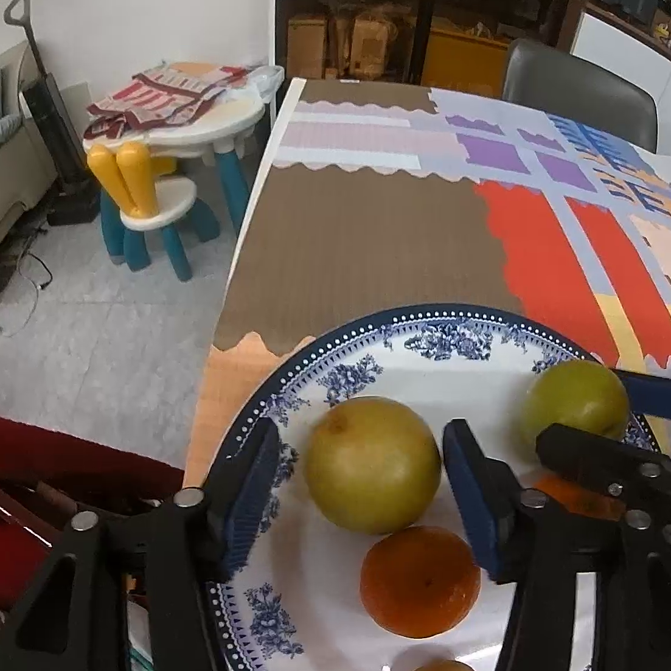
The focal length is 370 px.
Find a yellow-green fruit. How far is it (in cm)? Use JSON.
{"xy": [370, 460], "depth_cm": 10.2}
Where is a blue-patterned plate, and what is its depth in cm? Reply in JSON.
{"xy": [302, 644], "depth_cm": 9.6}
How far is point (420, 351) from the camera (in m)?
0.171
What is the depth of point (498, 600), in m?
0.113
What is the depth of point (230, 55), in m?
1.053
